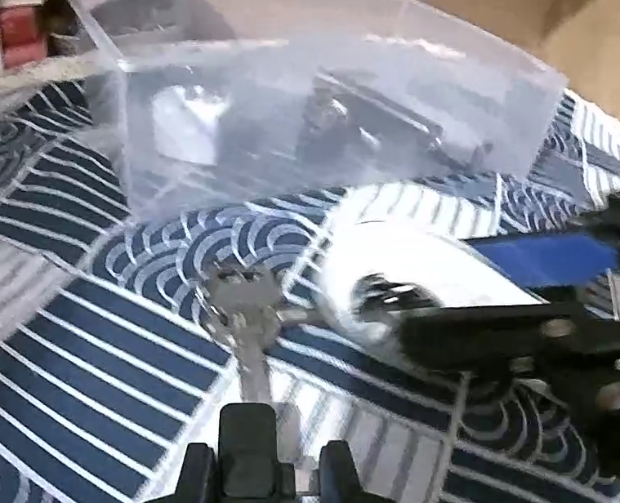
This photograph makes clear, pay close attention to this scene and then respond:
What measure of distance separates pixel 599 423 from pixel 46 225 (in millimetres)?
206

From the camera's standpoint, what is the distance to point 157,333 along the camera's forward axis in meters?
0.160

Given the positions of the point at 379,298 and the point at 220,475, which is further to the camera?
the point at 379,298

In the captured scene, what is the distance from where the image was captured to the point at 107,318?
16.1 cm

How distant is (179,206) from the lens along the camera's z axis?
207 millimetres

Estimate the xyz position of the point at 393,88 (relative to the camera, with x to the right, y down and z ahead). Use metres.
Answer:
(0.038, -0.074, 0.217)

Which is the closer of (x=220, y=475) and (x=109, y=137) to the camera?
(x=220, y=475)

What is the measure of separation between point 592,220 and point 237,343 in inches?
5.00

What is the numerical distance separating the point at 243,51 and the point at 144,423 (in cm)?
13.1

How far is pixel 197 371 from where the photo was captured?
15.1cm

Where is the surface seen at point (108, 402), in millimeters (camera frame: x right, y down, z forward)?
(-60, 44, 135)

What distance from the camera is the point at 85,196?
0.210 metres

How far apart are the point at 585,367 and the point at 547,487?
6.6 centimetres

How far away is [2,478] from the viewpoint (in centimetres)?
10.2

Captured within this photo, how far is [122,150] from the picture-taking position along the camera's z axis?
7.14 inches

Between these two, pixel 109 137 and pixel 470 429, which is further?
pixel 109 137

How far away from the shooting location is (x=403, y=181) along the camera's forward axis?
0.266 meters

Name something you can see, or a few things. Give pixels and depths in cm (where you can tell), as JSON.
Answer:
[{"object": "small black key fob", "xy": [247, 495], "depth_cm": 10.8}, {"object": "silver key", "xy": [251, 336], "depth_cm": 16.4}, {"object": "clear plastic bin", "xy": [310, 91]}]
